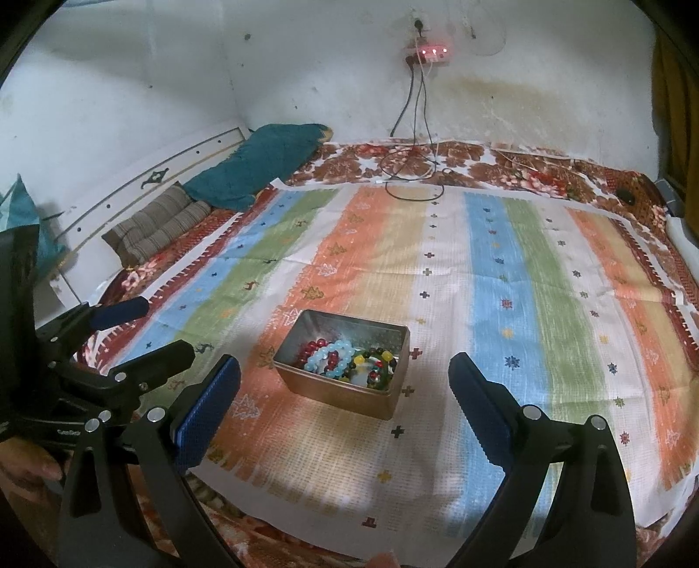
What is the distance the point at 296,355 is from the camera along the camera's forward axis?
13.30 inches

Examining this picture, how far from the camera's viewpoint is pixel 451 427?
25.5cm

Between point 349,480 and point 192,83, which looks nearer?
point 349,480

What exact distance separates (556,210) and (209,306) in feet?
2.998

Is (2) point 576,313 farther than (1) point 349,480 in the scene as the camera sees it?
Yes

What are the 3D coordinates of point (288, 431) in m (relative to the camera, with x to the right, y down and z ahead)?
(-0.070, 0.170, 0.277)

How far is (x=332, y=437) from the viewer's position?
0.880ft

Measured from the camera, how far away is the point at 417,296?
42.5 centimetres

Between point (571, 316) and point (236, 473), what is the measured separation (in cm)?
52.9

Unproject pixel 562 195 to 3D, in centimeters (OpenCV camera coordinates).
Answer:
(70.7, -30.1, 64.1)

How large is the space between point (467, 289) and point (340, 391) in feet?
0.893

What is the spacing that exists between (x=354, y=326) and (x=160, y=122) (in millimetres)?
1156

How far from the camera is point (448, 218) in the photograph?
597 mm

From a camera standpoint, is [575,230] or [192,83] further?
[192,83]

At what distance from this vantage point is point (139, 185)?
0.741 metres

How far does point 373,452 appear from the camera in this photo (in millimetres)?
247

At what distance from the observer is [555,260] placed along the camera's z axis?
17.07 inches

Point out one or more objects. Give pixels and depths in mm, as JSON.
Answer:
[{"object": "tin", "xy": [344, 361], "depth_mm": 340}]
